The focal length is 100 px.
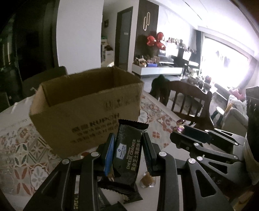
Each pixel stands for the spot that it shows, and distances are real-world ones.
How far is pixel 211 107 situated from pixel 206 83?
0.620 meters

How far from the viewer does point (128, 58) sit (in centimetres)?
253.5

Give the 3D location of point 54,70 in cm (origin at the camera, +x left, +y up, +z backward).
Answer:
(47.5, 25.5, -47.4)

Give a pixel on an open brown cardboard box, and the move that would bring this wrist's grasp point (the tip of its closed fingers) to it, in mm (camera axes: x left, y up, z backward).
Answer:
(85, 106), offset (69, 40, -21)

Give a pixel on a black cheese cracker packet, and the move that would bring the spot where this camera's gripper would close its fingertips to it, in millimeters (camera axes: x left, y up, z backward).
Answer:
[127, 155], offset (0, -15, 29)

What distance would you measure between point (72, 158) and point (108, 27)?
4.207 meters

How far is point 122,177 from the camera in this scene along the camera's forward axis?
0.085m

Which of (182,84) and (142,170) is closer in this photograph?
(142,170)

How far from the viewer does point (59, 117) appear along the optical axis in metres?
0.132

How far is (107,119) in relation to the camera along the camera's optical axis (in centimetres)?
19.7

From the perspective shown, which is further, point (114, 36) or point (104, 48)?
point (104, 48)

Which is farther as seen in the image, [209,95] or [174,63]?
[174,63]

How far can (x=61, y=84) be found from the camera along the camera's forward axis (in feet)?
0.724

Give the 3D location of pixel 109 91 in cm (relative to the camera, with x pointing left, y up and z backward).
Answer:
(3.2, 3.0, -16.1)

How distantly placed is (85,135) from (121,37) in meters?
3.357

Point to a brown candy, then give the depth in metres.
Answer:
(148, 180), 0.170 metres

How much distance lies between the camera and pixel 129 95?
192 mm

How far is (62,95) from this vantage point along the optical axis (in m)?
0.237

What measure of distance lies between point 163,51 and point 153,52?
18.75 inches

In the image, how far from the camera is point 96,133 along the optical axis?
0.669 ft
